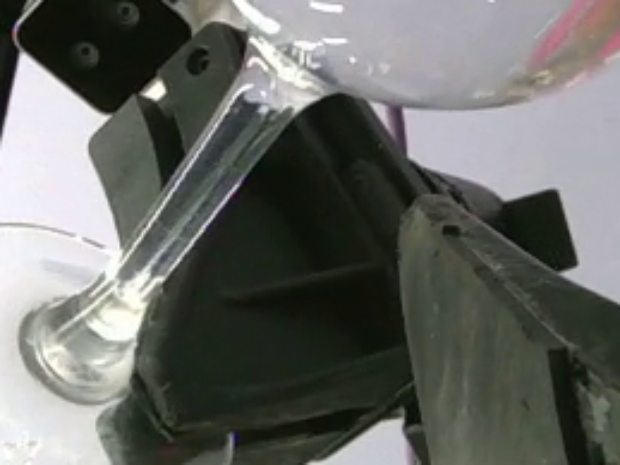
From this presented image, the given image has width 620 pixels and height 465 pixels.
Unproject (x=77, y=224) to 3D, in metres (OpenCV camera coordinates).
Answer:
(-0.195, -0.007, 0.854)

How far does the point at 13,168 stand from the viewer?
86.9 cm

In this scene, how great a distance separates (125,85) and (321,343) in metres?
0.12

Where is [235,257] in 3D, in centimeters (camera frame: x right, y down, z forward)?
(-1.6, 0.5, 21.6)

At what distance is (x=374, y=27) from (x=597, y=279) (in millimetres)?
732

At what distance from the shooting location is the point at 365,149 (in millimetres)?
258

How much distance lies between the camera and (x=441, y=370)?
0.13 m

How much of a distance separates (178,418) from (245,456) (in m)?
0.04

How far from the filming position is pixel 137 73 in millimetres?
301

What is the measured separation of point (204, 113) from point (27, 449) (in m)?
0.11

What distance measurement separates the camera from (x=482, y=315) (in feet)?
0.36

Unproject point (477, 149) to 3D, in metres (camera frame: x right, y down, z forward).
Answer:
(0.129, -0.067, 0.834)

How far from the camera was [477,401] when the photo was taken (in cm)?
11.4

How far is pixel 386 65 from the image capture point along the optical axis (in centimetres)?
11.7

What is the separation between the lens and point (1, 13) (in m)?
2.54

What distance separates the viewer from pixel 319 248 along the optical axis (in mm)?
242

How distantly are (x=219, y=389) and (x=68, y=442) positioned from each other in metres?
0.03
